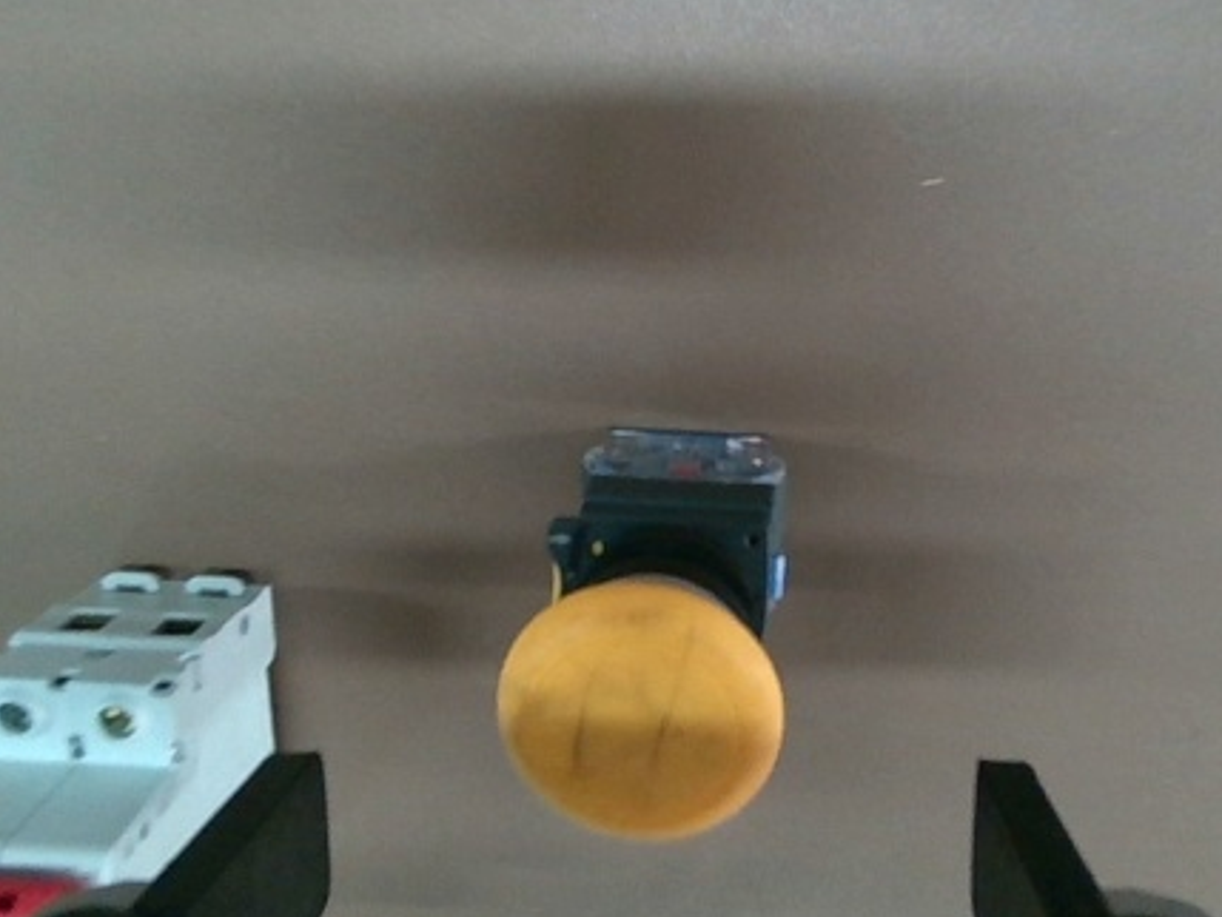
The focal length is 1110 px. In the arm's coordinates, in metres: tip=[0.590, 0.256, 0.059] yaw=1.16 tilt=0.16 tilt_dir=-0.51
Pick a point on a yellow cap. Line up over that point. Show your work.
Yellow cap: pixel (642, 699)
Where the gripper would land: (661, 789)
Gap right in the picture ≈ -0.001 m
Gap up in the picture ≈ 0.023 m
Picture right, in the arm's axes = (cos(yaw), sin(yaw)) = (cos(1.16), sin(1.16)) = (0.399, 0.917)
Picture up, in the arm's axes = (-sin(yaw), cos(yaw)) = (-0.917, 0.399)
Move = gap right × picture right + gap up × picture up = -0.001 × (0.399, 0.917) + 0.023 × (-0.917, 0.399) = (-0.021, 0.008) m
Goal = tip + move = (0.590, 0.256) + (-0.021, 0.008) = (0.569, 0.264) m
Length of the move = √((-0.021)² + 0.008²) = 0.022 m
Lined up to begin with (within 0.02 m)? 0.022 ≥ 0.02, so no
